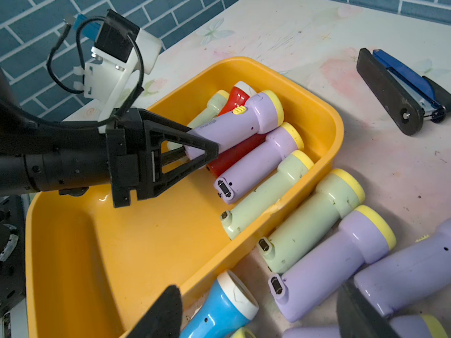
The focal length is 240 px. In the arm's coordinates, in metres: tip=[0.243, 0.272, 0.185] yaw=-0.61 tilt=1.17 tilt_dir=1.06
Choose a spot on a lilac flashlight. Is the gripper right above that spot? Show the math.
Lilac flashlight: pixel (240, 120)
Where the gripper would land: (293, 335)
Error right in the picture ≈ -0.039 m
Error up in the picture ≈ 0.200 m
Picture right, in the arm's axes = (cos(yaw), sin(yaw)) = (cos(-0.61), sin(-0.61)) = (0.820, -0.573)
Picture up, in the arm's axes = (-sin(yaw), cos(yaw)) = (0.573, 0.820)
Move = error right × picture right + error up × picture up = -0.039 × (0.820, -0.573) + 0.200 × (0.573, 0.820) = (0.083, 0.186) m
New position = tip + move = (0.243, 0.272) + (0.083, 0.186) = (0.326, 0.458) m
Length of the move = √(0.083² + 0.186²) = 0.204 m
Lined up (within 0.02 m)? 0.204 ≥ 0.02, so no
